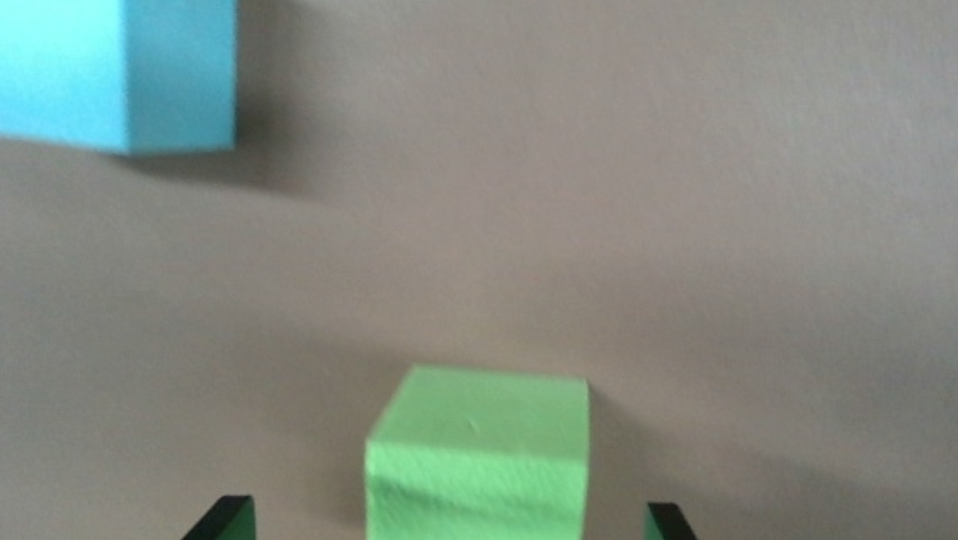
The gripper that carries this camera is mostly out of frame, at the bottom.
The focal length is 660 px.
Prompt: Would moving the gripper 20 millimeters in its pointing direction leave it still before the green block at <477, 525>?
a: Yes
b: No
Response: b

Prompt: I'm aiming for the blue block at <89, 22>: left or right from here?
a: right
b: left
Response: b

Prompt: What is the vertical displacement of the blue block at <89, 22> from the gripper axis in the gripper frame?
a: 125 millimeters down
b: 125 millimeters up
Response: b

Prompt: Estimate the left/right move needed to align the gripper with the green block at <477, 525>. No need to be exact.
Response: 6 millimeters right

